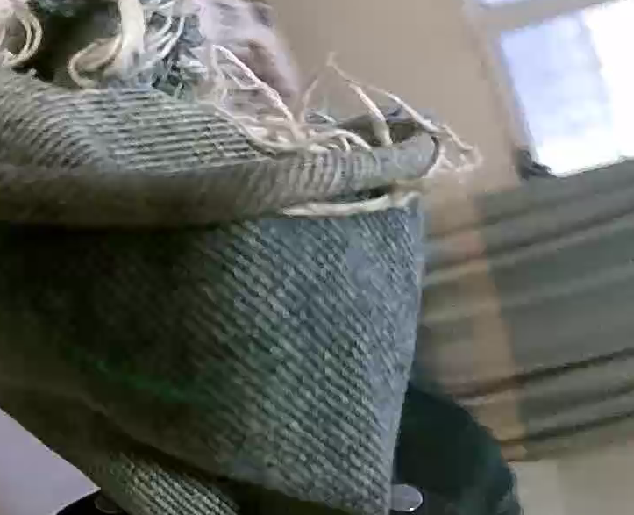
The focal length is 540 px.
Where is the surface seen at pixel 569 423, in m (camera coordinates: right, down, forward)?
(0.828, 0.525, 1.547)

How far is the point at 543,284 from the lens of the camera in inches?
58.43

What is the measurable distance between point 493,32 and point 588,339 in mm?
975

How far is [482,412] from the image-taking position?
1632 mm

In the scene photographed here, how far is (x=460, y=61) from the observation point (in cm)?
144.7

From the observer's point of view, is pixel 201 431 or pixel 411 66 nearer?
pixel 201 431

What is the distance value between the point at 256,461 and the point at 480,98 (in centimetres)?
155.5

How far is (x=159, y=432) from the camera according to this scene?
0.071 metres

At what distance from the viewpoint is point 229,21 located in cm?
111.6

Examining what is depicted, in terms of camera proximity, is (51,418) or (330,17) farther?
(330,17)

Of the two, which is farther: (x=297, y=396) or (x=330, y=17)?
(x=330, y=17)

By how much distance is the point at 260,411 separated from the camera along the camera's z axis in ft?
0.231

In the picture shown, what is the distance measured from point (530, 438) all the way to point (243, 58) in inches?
56.11

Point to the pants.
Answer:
(179, 274)

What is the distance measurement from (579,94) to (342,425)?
5.823 feet

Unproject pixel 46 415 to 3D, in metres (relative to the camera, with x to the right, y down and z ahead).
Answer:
(-0.043, 0.026, 0.076)

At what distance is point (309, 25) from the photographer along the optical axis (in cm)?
151.9

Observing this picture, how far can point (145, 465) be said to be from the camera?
7.4 centimetres
